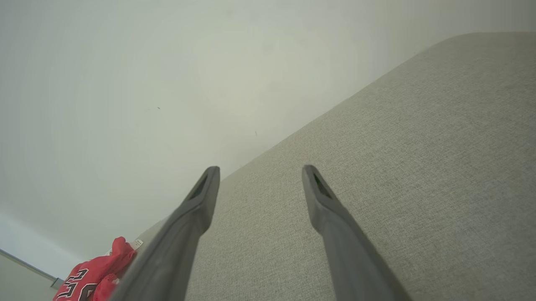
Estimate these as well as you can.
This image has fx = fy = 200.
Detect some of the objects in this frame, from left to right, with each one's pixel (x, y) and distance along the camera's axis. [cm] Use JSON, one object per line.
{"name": "red jersey", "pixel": [96, 279], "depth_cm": 42.1}
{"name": "gray fabric sofa", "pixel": [434, 159], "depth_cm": 19.8}

